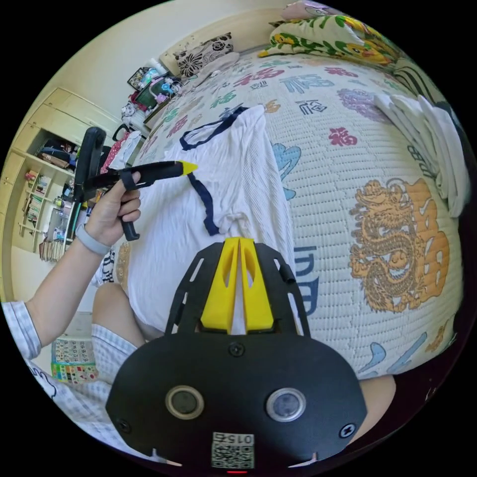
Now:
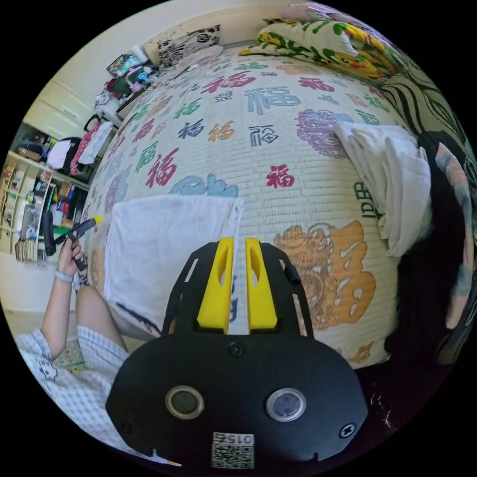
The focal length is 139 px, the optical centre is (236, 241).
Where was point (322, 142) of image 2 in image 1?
[368, 112]
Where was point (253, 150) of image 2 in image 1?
[306, 118]
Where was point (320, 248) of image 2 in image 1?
[402, 204]
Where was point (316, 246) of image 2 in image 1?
[398, 202]
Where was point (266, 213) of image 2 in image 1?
[339, 169]
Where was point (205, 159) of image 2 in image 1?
[255, 130]
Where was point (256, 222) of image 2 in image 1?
[330, 178]
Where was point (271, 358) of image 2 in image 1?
on the gripper
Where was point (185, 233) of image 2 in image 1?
[239, 200]
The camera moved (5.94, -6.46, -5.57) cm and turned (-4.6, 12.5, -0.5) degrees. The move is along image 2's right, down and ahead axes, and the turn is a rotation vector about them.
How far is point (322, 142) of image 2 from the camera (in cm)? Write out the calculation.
Match in image 1: (368, 112)
Lens distortion: too large to triangulate
Depth by eye: about 20.3 cm
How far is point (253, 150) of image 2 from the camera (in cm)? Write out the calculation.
Match in image 1: (306, 118)
Lens distortion: too large to triangulate
Depth by eye: about 23.9 cm
